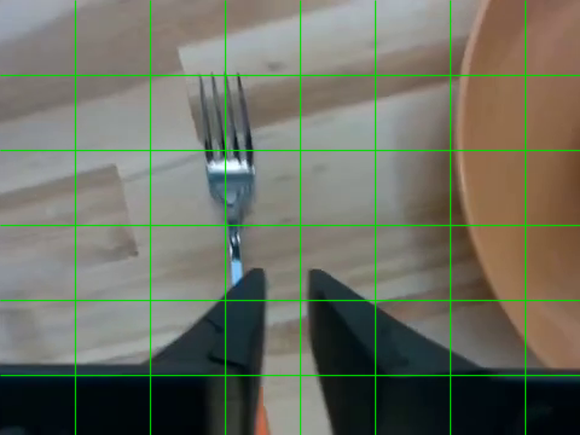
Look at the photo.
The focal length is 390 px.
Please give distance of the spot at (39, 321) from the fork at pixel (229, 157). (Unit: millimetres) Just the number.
123
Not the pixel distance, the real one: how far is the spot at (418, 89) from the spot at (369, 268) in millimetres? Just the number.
84
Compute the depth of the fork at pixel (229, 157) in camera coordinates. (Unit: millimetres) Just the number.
179
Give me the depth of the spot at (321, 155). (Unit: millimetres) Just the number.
181
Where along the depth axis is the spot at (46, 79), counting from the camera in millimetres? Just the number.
175
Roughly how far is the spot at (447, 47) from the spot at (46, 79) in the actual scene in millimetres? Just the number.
186
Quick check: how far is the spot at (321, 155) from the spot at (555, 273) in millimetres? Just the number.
118
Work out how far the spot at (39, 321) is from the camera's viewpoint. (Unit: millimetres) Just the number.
180
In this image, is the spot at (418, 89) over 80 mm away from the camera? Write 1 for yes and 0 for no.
1
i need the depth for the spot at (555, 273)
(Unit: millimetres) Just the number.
185
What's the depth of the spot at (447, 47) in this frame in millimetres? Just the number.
181
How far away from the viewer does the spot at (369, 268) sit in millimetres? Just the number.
184
